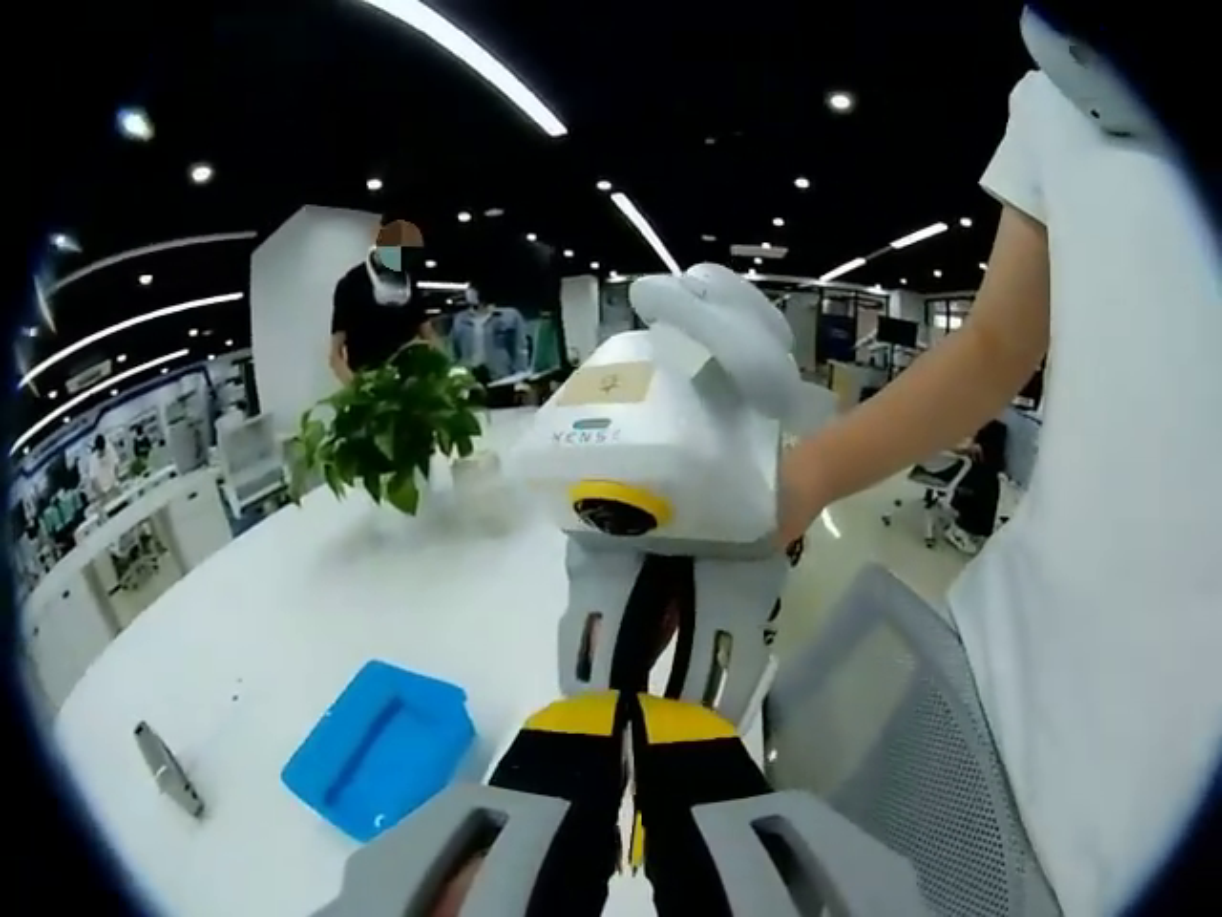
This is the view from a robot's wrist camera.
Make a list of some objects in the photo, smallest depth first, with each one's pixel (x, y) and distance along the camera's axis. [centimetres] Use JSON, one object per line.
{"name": "blue plastic tray", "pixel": [396, 738], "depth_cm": 27.9}
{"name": "green potted plant", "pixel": [380, 434], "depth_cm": 50.3}
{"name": "denim jacket", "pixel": [505, 342], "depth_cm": 218.5}
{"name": "black computer monitor", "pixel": [892, 331], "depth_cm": 359.1}
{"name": "black computer monitor", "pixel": [837, 333], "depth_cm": 465.8}

